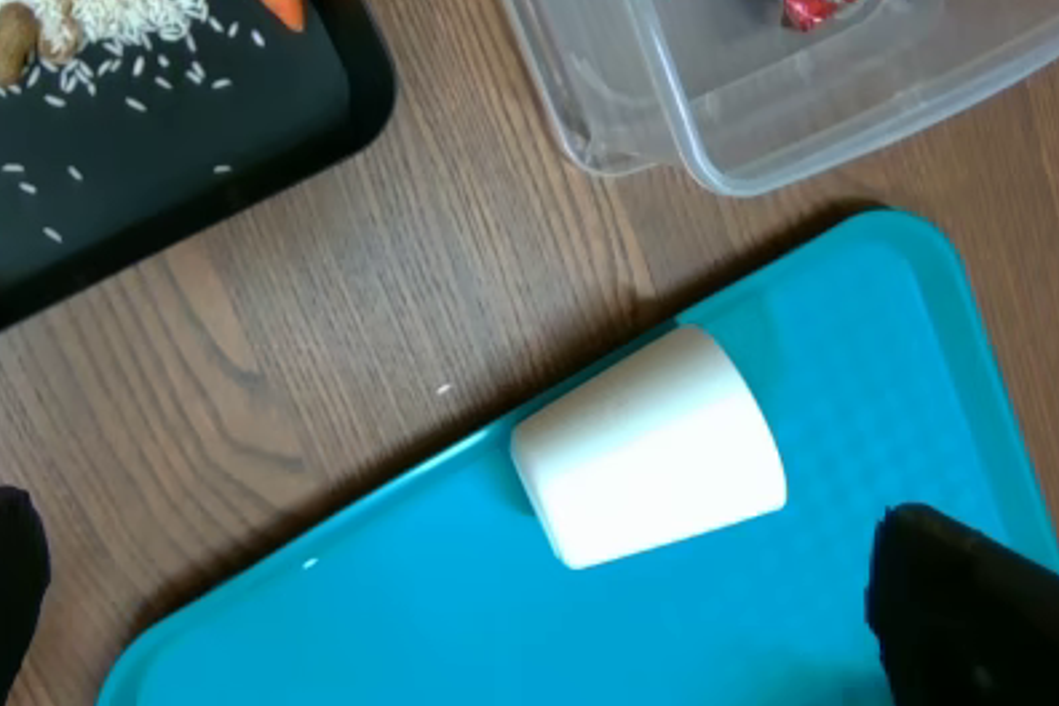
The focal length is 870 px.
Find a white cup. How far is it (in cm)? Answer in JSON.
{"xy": [645, 455], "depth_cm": 31.9}
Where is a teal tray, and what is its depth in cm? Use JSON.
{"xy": [418, 605], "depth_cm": 36.0}
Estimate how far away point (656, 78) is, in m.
0.262
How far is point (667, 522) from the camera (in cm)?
32.7
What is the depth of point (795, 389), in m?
0.394
